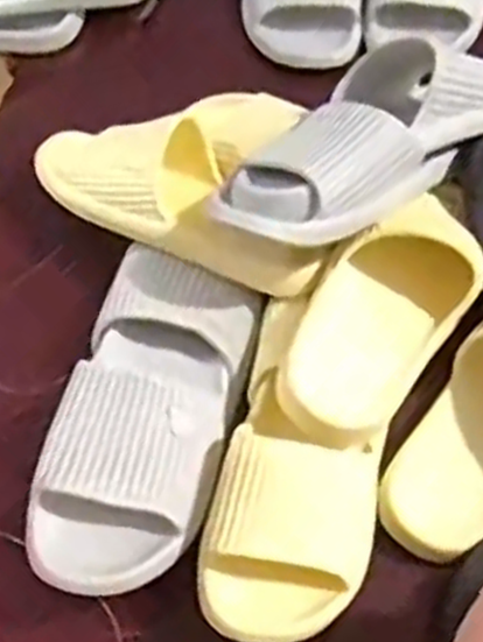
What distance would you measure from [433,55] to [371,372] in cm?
22.9

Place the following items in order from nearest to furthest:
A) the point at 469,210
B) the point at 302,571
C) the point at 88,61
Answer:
the point at 302,571 → the point at 469,210 → the point at 88,61

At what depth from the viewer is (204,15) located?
0.895m

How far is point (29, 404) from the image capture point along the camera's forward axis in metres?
0.679

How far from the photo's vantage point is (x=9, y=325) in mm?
712

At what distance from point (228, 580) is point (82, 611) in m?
0.118

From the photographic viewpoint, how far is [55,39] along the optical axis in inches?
33.51

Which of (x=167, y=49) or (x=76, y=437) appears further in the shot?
(x=167, y=49)

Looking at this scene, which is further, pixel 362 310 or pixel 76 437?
pixel 362 310

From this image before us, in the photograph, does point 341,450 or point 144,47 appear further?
point 144,47

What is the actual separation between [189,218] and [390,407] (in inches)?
7.84

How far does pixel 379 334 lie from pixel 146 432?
18.4cm

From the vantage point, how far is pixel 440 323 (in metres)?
0.643

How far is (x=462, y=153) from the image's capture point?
0.699 m

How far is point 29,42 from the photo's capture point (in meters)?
0.854

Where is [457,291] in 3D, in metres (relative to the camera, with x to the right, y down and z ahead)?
(0.148, -0.020, 0.633)

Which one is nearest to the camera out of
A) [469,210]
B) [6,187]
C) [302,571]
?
[302,571]

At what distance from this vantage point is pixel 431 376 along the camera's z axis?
65.8 centimetres

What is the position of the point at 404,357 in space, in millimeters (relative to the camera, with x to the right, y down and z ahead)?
(115, 26, 652)

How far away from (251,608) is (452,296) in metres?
0.250

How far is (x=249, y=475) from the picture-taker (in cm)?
57.1

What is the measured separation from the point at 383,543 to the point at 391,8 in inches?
18.93

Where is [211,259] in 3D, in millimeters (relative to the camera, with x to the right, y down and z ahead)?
(-22, -46, 680)
